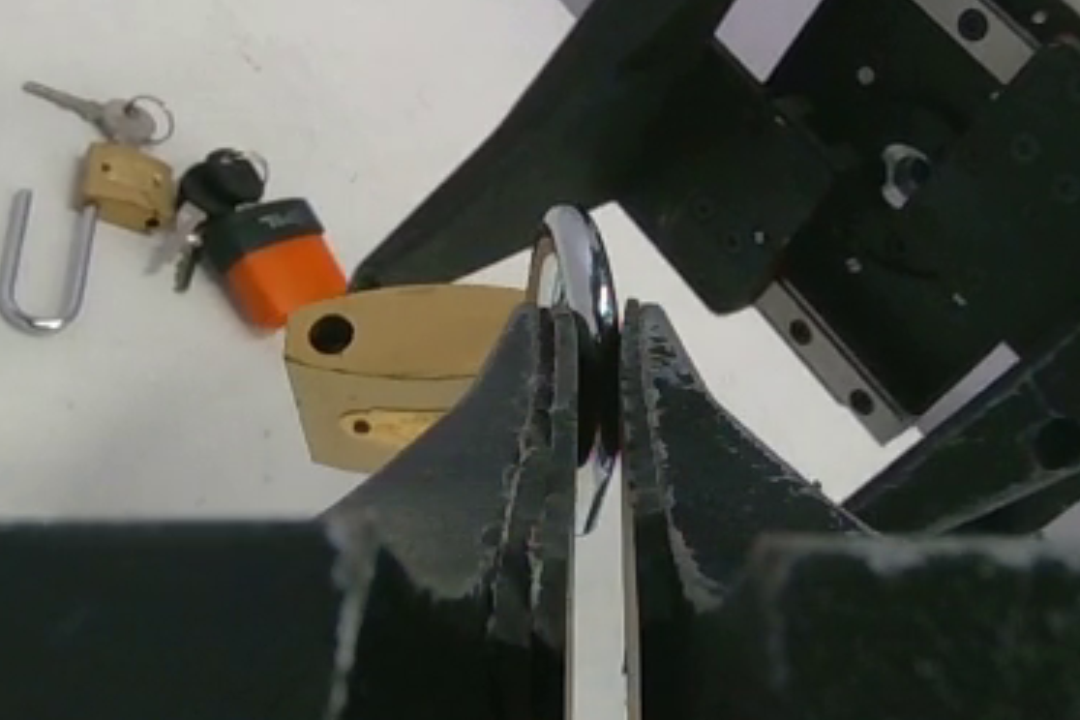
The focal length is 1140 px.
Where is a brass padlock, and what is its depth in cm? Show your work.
Location: (126, 181)
Edges: (79, 187), (172, 187)
Size in the image = 172 - 79 = 93 px
Actual size ~ 3.1 cm
Distance from the camera = focal length * actual size / size in the image = 1140 * 3.1 / 93 = 38.0 cm
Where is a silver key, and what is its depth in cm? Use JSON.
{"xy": [126, 123], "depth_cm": 41.8}
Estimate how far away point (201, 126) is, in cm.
45.3
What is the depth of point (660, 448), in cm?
9.6
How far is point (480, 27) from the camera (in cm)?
65.4
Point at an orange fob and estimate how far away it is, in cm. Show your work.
Location: (268, 254)
Edges: (222, 284), (323, 233)
Size in the image = sqrt((323 - 222)**2 + (284 - 233)**2) = 113 px
Actual size ~ 4.1 cm
Distance from the camera = focal length * actual size / size in the image = 1140 * 4.1 / 113 = 41.4 cm
